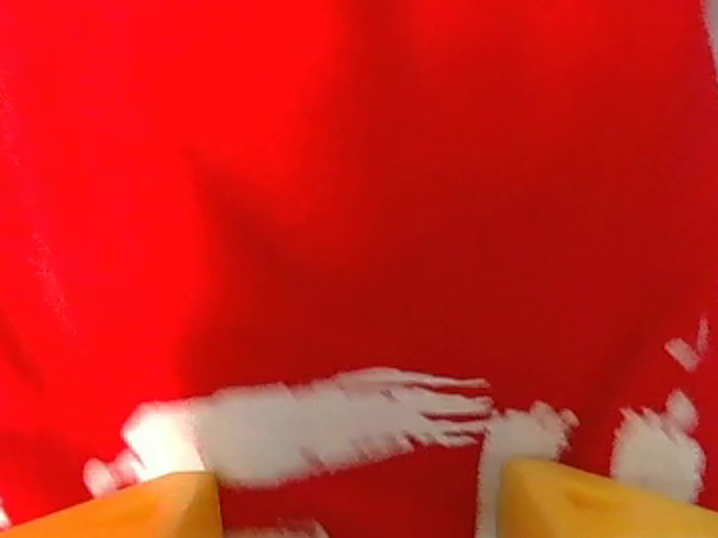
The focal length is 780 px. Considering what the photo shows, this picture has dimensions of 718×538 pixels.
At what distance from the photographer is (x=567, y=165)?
84mm

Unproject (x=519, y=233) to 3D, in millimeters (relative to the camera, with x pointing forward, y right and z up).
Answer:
(87, 18, 4)

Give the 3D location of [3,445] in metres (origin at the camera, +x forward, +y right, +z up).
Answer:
(0.104, -0.047, -0.023)

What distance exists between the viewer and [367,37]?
8.4 cm

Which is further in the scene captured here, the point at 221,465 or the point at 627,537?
the point at 221,465

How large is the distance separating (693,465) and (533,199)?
0.113ft

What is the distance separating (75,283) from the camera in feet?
0.321

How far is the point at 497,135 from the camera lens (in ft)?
0.277

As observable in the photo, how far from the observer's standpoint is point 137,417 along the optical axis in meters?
0.100

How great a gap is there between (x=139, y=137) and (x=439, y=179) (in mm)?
36

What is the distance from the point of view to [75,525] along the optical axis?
0.078 meters

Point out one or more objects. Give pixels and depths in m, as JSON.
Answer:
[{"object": "white letters", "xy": [309, 427], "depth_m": 0.096}]

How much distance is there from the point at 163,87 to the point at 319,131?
0.78 inches

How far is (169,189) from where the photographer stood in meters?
0.091

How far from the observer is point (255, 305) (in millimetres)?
93

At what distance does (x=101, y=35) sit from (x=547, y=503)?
0.238 feet
